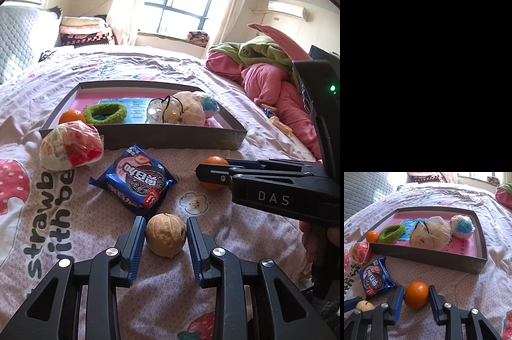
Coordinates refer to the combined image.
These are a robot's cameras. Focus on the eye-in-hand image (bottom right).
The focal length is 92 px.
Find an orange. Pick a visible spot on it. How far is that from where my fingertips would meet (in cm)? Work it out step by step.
Where the fingertips would meet: at (417, 289), depth: about 12.9 cm
Orange: at (416, 295), depth: about 10.4 cm
Forward = object depth - fingertip depth = 10.4 - 12.9 = -2.5 cm
Right of the fingertips: about -0.1 cm
Down from the fingertips: about 0.0 cm
Straight-line distance = sqrt(forward^2 + right^2 + down^2) = sqrt((-2.5)^2 + (-0.1)^2 + 0.0^2) = 2.5 cm
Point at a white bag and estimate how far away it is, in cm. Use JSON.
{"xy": [431, 233], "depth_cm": 15.2}
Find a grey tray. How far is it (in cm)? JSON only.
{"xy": [429, 255], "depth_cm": 14.6}
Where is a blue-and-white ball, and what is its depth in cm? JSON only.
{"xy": [462, 226], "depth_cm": 14.8}
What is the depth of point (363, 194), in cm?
59.3
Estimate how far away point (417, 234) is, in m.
0.158
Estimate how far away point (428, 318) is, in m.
0.112
